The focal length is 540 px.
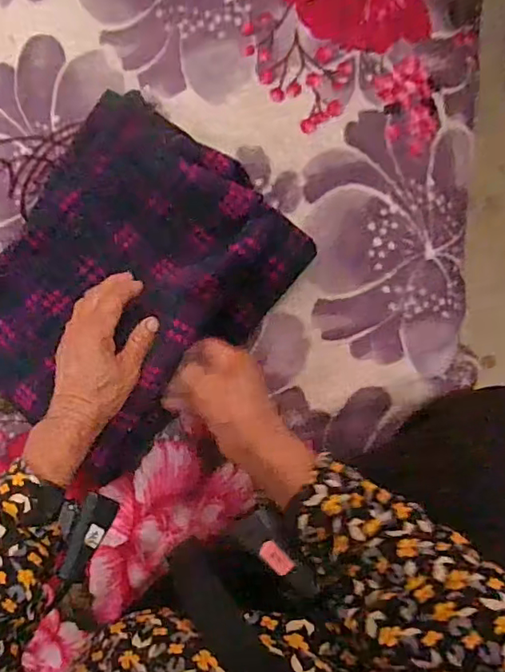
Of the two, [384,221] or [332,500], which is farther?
[384,221]

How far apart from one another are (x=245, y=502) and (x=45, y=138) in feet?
1.271

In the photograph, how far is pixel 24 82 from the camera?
1.777 ft

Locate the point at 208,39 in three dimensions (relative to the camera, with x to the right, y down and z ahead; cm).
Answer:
(-4.7, -25.8, 54.6)

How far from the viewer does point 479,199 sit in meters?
0.942

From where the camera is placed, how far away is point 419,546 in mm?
334

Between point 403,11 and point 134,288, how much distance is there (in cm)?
33.5

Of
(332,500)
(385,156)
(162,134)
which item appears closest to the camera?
(332,500)

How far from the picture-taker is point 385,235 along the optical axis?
1.686 feet

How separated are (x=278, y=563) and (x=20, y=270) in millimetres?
337

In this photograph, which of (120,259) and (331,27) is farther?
(331,27)

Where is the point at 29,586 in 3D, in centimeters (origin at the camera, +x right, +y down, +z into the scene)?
(-14.3, 16.1, 30.7)

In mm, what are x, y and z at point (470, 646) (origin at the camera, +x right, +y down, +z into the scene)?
(118, 173, 292)

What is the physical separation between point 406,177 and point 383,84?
0.281ft

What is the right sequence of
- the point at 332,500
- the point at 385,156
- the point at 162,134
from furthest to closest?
the point at 385,156
the point at 162,134
the point at 332,500

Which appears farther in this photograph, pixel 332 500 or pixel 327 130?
pixel 327 130

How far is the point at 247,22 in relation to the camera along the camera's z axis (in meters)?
0.546

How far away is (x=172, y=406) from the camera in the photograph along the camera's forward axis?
0.492 meters

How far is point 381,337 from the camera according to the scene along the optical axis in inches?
19.58

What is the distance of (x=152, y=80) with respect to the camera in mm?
539

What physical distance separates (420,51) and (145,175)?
265 mm

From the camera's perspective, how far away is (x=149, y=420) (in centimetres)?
49.3

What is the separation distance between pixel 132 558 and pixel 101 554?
0.030 m
